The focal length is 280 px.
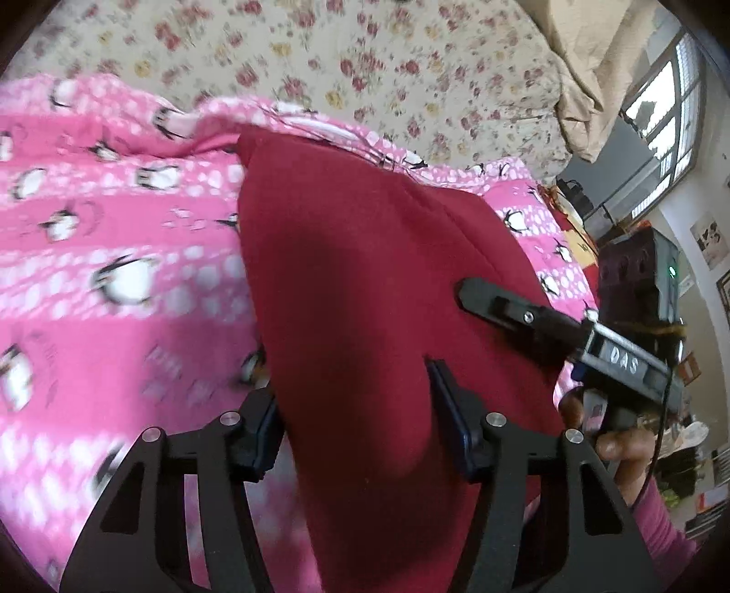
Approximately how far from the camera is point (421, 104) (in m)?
0.36

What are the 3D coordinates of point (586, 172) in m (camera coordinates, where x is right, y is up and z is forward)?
(0.867, 0.489, 0.739)

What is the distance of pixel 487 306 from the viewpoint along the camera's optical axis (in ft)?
0.46

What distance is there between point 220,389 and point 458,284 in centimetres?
14.6

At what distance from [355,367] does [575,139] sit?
2.957ft

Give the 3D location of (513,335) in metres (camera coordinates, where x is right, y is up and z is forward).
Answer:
(0.082, -0.019, 0.135)

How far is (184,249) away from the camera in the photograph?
0.18 m

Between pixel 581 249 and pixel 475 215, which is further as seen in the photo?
pixel 581 249

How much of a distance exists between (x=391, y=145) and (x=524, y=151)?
1.350 feet

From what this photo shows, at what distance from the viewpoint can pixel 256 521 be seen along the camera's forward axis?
0.11m

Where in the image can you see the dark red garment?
(365, 292)

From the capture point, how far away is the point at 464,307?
0.460 feet

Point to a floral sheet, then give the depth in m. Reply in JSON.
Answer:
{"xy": [365, 59], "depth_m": 0.286}

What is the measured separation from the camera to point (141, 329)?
132 mm

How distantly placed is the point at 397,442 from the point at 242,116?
29.9 cm

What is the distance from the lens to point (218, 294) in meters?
0.17

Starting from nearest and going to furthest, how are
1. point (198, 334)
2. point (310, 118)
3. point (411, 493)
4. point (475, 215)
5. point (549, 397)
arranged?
point (411, 493), point (549, 397), point (198, 334), point (475, 215), point (310, 118)

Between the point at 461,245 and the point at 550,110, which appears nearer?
the point at 461,245

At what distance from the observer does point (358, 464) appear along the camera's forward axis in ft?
0.27

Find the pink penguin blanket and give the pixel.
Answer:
(114, 283)
